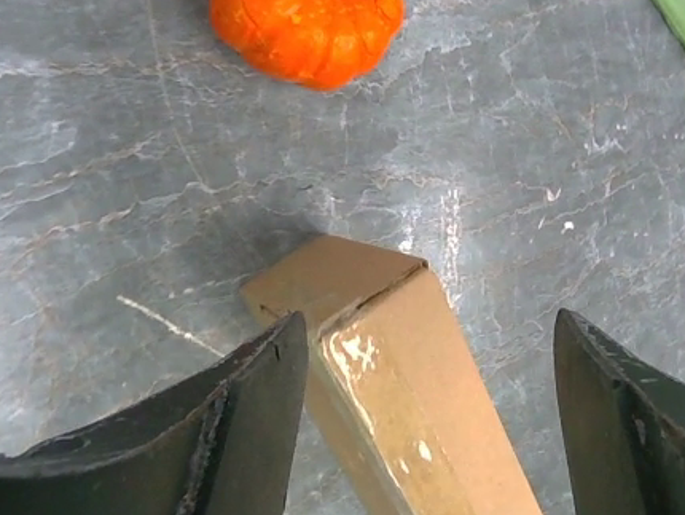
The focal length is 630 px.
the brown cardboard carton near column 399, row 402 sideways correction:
left 0.012 meters
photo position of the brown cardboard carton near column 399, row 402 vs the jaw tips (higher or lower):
lower
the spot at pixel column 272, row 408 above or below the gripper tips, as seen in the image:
below
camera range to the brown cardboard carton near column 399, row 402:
0.227 meters
